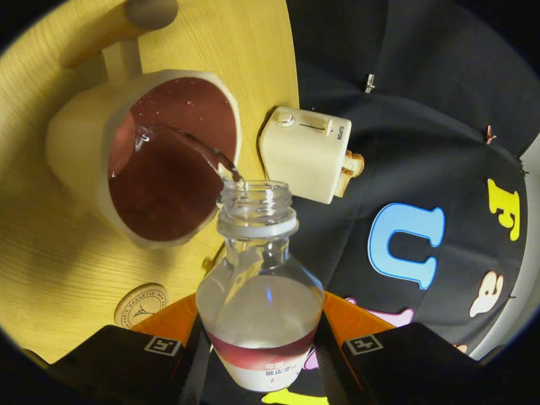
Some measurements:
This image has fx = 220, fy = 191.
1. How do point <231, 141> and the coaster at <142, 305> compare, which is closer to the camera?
Point <231, 141>.
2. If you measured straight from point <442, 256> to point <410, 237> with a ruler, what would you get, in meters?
0.164 m.
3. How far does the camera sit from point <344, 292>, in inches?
22.5 in.
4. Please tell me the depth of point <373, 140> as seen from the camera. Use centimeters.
77.3 cm.
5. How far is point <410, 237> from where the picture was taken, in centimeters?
60.1 cm.
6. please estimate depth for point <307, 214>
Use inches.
27.2 in.
